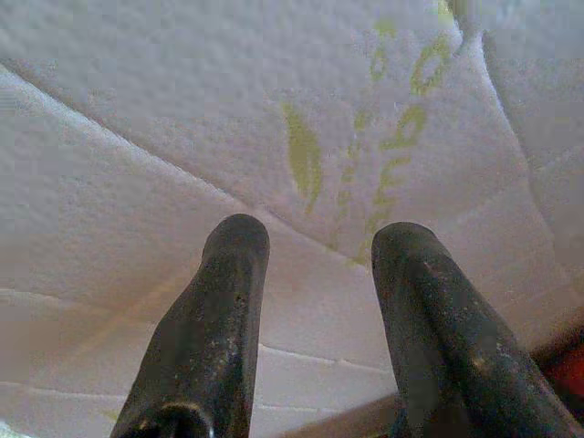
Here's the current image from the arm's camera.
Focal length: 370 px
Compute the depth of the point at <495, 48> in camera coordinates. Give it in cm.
The depth is 12.7 centimetres.

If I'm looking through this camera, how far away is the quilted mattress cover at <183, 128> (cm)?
Looks like 12.1 centimetres.

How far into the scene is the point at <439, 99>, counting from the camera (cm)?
About 13.7 centimetres.

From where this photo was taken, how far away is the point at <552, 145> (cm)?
17.5 centimetres.

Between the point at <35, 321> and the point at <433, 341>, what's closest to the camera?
It looks like the point at <433, 341> is nearer.

